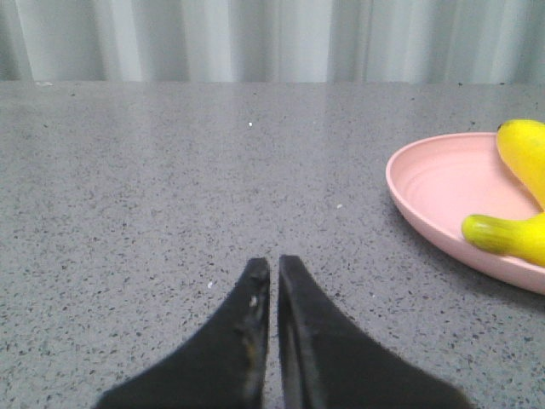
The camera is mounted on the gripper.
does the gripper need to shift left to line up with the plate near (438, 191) No
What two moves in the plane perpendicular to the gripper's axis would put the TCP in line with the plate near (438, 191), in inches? Right by 5.0 in and down by 1.7 in
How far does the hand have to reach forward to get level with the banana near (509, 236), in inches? 3.3 in
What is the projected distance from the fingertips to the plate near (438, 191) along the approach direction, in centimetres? 19.9 cm
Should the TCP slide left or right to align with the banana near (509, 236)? Right
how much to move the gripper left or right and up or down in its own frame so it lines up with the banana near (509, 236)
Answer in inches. Right by 4.5 in and down by 0.9 in
